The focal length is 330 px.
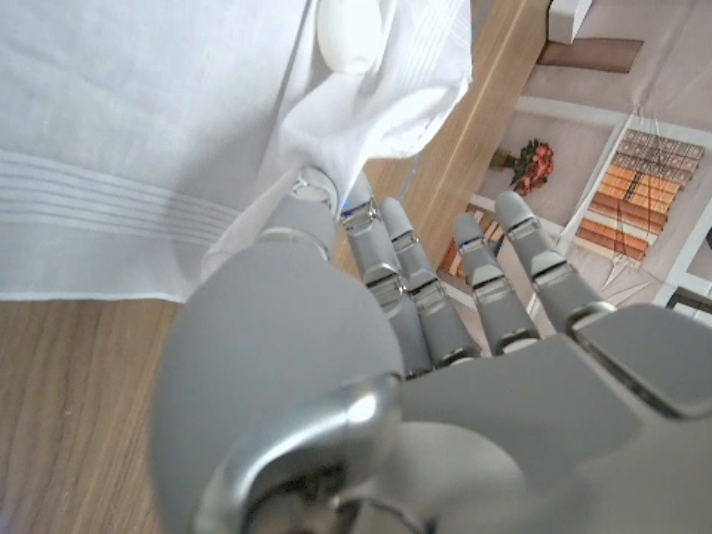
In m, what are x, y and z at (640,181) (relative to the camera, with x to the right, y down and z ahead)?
(0.449, -0.124, 0.476)

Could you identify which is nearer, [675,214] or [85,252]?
[85,252]

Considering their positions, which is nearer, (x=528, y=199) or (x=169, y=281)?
(x=169, y=281)

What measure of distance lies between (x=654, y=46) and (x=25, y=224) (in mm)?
759

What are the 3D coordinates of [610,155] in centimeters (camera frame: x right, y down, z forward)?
(41.9, -16.9, 50.2)

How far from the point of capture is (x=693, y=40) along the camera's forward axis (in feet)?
1.48

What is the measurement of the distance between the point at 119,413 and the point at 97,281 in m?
0.11

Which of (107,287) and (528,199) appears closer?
(107,287)

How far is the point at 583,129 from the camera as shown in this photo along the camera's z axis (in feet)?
1.74

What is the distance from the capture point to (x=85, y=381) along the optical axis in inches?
8.86

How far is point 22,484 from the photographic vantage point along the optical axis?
0.23 meters

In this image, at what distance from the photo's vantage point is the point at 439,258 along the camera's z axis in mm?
645

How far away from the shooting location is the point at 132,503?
0.30 metres

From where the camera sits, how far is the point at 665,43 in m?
0.47

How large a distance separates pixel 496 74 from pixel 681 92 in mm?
283

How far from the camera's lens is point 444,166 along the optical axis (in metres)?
0.49

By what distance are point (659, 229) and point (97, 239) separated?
0.66 meters
